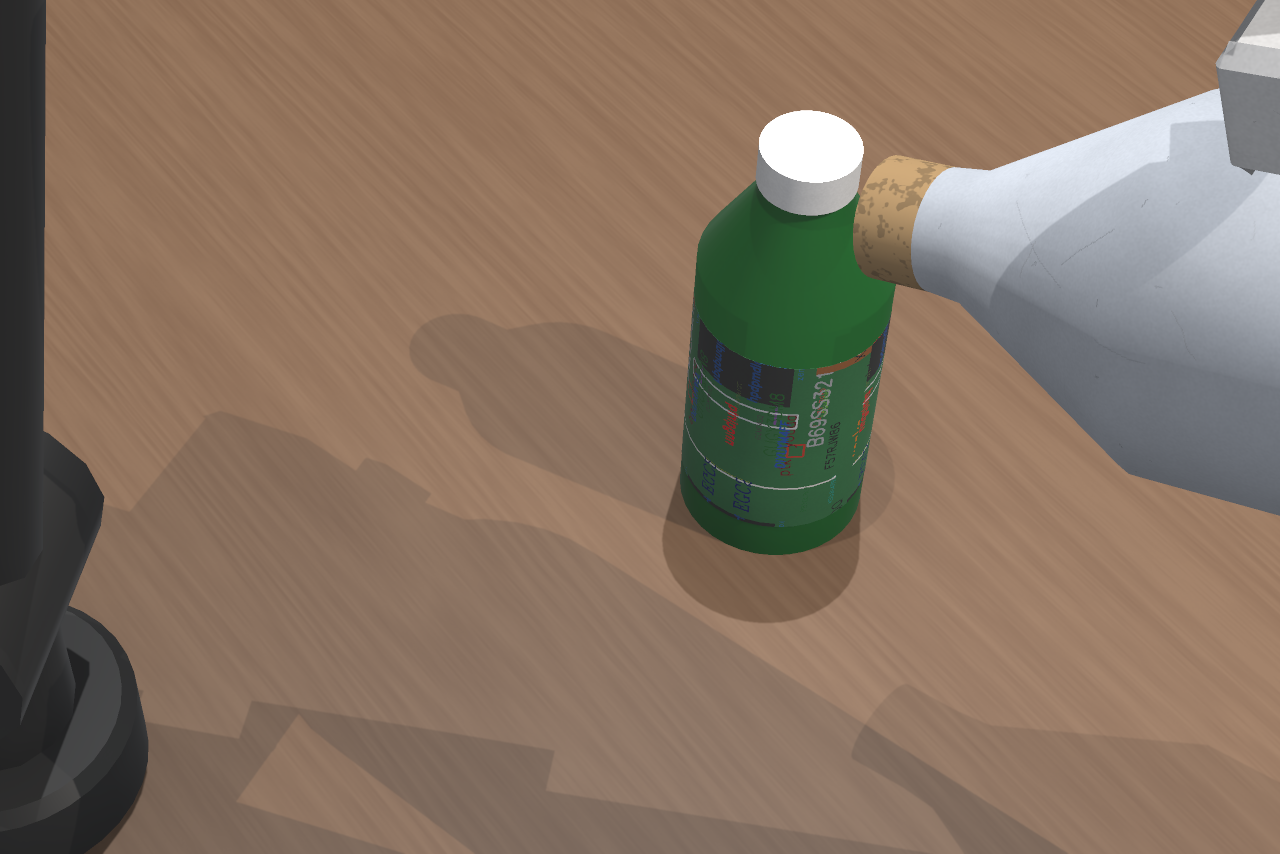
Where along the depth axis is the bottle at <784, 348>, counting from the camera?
70.4 centimetres
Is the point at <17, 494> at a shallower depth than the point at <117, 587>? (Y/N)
Y
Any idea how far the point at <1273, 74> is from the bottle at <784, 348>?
32.7 centimetres
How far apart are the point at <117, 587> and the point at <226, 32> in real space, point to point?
27.0 centimetres
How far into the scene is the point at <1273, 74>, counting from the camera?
38.4 centimetres
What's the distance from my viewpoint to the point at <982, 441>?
81.4 centimetres
